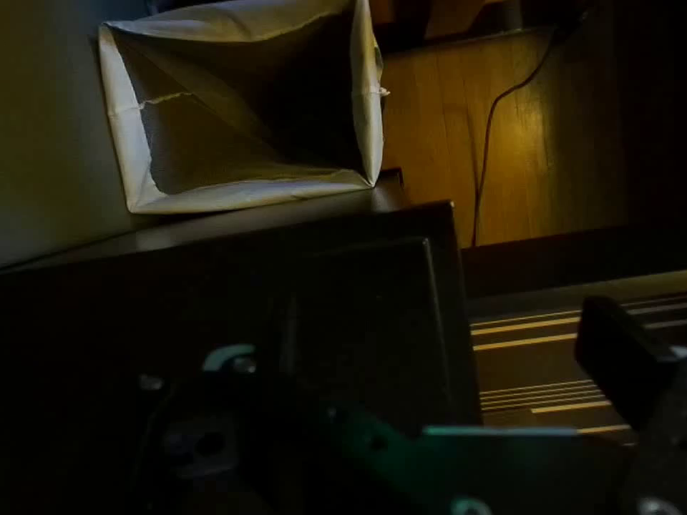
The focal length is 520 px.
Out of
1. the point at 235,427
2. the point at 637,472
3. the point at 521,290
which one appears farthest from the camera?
the point at 521,290

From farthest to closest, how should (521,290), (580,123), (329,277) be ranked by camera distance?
(580,123) > (521,290) > (329,277)

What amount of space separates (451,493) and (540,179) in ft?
4.584

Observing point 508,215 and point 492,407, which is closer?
point 492,407

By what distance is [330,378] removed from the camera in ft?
0.851

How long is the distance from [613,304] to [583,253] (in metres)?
0.242

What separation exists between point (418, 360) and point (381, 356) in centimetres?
1.8

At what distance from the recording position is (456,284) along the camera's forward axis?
0.250 metres

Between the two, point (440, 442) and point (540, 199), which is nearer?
point (440, 442)

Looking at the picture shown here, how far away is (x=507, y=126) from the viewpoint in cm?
134.6

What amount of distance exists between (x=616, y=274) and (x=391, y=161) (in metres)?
1.112

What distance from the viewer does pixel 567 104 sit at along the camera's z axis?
133.0 cm

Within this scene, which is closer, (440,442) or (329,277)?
(440,442)

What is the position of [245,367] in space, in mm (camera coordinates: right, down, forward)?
(-21, 24, 114)

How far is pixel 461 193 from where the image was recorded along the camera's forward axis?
1.379 m

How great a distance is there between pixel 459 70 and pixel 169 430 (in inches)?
54.04

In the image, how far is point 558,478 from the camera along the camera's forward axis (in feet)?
0.282

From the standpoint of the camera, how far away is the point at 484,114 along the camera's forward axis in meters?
1.345

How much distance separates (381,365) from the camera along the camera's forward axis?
0.256m

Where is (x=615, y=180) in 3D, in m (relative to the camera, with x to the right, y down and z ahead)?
(0.684, -0.194, 1.338)

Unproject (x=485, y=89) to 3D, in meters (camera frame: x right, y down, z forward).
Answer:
(0.358, -0.426, 1.335)

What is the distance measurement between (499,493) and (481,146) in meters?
1.357

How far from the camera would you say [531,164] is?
1356 millimetres
